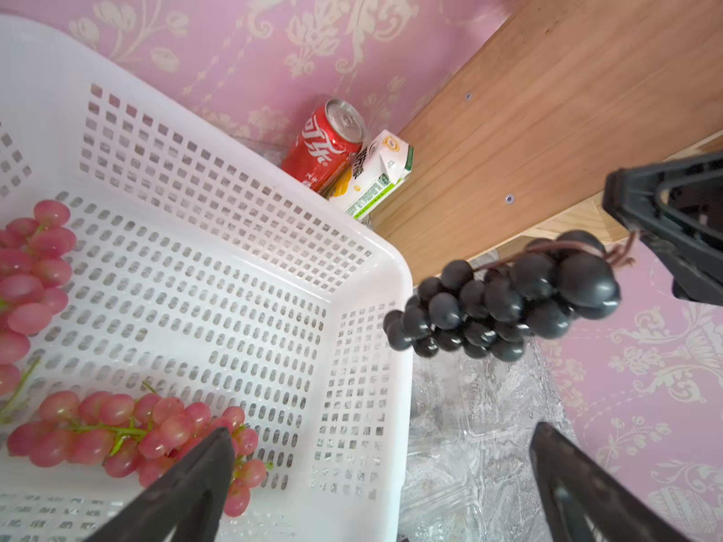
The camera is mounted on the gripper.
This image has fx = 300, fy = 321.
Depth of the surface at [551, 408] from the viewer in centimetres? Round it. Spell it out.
Sixty-one centimetres.
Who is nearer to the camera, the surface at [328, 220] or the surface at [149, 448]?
The surface at [149, 448].
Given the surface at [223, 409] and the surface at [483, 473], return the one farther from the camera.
The surface at [483, 473].
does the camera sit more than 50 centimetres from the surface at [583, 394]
Yes.
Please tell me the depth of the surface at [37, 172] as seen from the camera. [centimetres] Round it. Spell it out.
Twenty-five centimetres.
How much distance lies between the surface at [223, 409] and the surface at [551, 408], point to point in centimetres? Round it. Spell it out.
Sixty-four centimetres.
